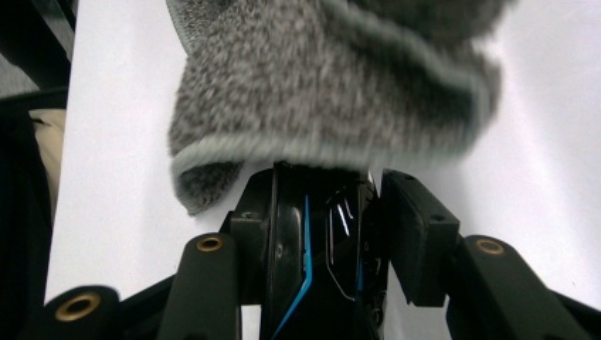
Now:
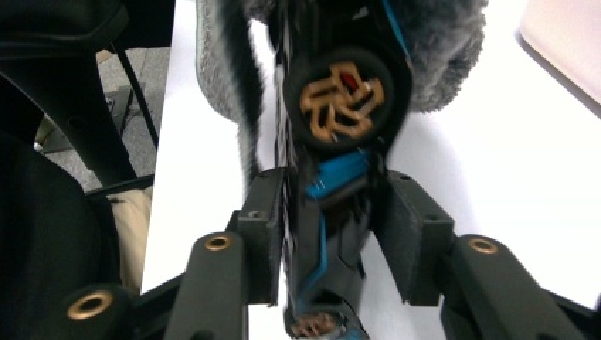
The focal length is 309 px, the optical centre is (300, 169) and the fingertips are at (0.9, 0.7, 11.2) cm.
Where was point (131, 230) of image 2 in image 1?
[56, 162]
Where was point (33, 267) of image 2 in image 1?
out of view
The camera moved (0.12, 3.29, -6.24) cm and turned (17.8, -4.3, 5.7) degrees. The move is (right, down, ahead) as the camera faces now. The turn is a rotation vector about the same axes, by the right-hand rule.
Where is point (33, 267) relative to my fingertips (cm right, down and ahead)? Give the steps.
Match in image 1: out of view, so can't triangulate
Estimated depth ≈ 22.9 cm
Right of the camera ≈ -20.0 cm
Down from the camera ≈ 7.3 cm
From the fingertips = (right, down, depth) - fingertips = (-20.0, 7.3, 22.9) - (0.9, 0.7, 11.2) = (-20.9, 6.6, 11.7) cm
Is that point where the fingertips would close? no
